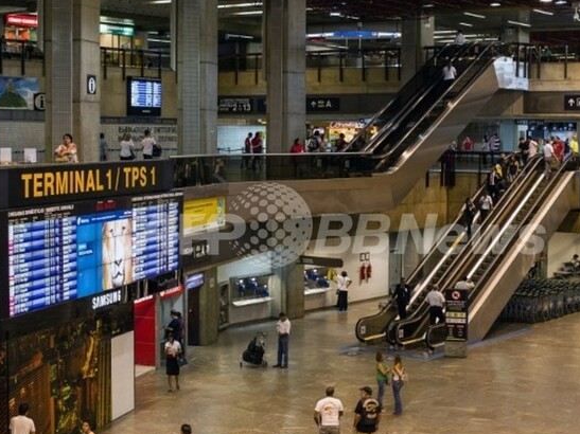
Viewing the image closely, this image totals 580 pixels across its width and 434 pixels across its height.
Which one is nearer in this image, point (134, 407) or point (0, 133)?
point (134, 407)

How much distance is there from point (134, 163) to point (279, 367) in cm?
706

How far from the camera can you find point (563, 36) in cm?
5497

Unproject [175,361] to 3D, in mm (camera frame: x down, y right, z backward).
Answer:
(2771, -2189, -21635)

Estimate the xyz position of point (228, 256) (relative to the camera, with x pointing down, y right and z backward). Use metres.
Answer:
(0.86, -1.33, -24.40)

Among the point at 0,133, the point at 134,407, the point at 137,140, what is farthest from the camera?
the point at 137,140

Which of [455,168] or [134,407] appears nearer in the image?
[134,407]

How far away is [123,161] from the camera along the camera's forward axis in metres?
18.8

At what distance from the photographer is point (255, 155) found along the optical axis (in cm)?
2555

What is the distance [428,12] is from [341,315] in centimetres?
1366

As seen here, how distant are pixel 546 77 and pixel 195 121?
1398 centimetres

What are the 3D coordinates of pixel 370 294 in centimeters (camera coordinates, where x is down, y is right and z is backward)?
(252, 261, -3637)

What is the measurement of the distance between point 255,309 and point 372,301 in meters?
5.81

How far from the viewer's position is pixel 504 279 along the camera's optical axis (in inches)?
1119

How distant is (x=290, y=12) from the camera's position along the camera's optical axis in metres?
33.1

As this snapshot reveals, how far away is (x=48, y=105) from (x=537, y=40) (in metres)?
39.1

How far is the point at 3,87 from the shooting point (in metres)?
30.0

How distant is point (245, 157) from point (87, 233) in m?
8.13

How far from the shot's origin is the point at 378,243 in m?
36.3

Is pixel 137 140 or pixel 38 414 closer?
pixel 38 414

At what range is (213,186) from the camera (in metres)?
23.6

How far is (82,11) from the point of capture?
22342 millimetres

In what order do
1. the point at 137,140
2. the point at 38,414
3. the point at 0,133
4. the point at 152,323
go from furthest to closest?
the point at 137,140
the point at 0,133
the point at 152,323
the point at 38,414
